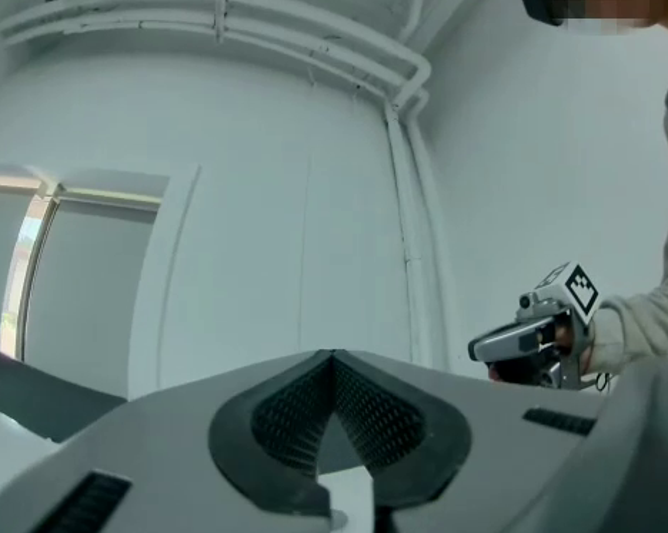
measured depth of the white wall seen at column 286, row 187 = 89 centimetres
d(point column 446, row 241, the white wall seen at column 286, row 187) = 87 centimetres
point column 398, row 57 distance from point column 400, row 354 = 173 centimetres
deeper of point column 398, row 57 and point column 170, row 124 = point column 398, row 57
deeper of point column 400, row 354 and point column 163, row 369 = point column 400, row 354
